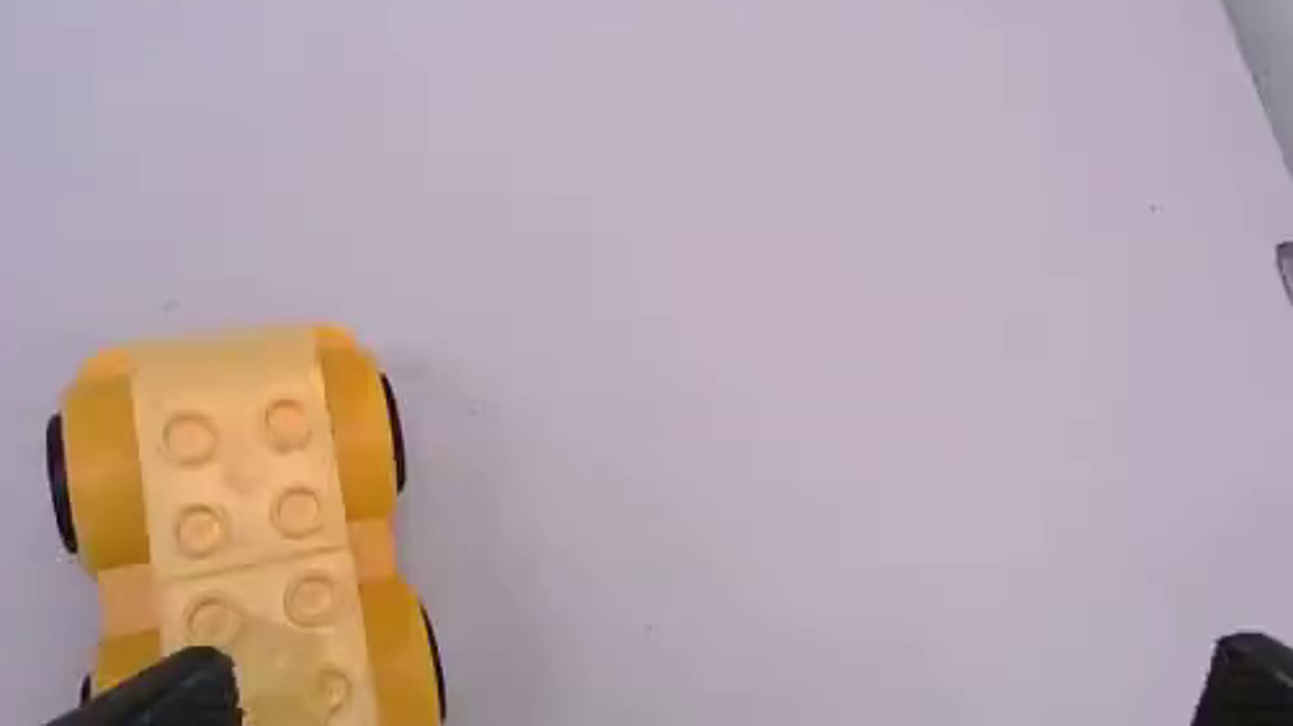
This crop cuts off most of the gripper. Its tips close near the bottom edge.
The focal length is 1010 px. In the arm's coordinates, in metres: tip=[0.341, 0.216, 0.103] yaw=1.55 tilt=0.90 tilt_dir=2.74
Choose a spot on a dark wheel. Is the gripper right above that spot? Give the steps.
Dark wheel: pixel (55, 426)
Going straight down, the gripper lands at: (449, 707)
Gap right in the image: about -0.079 m
Gap up in the image: about 0.047 m
Image right, in the arm's axes = (cos(yaw), sin(yaw)) = (cos(1.55), sin(1.55)) = (0.021, 1.000)
Image up, in the arm's axes = (-sin(yaw), cos(yaw)) = (-1.000, 0.021)
Move = gap right * image right + gap up * image up = -0.079 * (0.021, 1.000) + 0.047 * (-1.000, 0.021) = (-0.049, -0.078) m
Target = tip + move = (0.341, 0.216) + (-0.049, -0.078) = (0.292, 0.138) m
Distance to move = sqrt((-0.049)^2 + (-0.078)^2) = 0.092 m
Lined up (within 0.02 m)? 0.092 >= 0.02, so no
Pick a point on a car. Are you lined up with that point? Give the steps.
Car: pixel (227, 472)
Going straight down, the gripper lands at: (449, 707)
Gap right in the image: about -0.049 m
Gap up in the image: about 0.039 m
Image right, in the arm's axes = (cos(yaw), sin(yaw)) = (cos(1.55), sin(1.55)) = (0.021, 1.000)
Image up, in the arm's axes = (-sin(yaw), cos(yaw)) = (-1.000, 0.021)
Move = gap right * image right + gap up * image up = -0.049 * (0.021, 1.000) + 0.039 * (-1.000, 0.021) = (-0.040, -0.048) m
Target = tip + move = (0.341, 0.216) + (-0.040, -0.048) = (0.301, 0.168) m
Distance to move = sqrt((-0.040)^2 + (-0.048)^2) = 0.062 m
Lined up (within 0.02 m)? 0.062 >= 0.02, so no
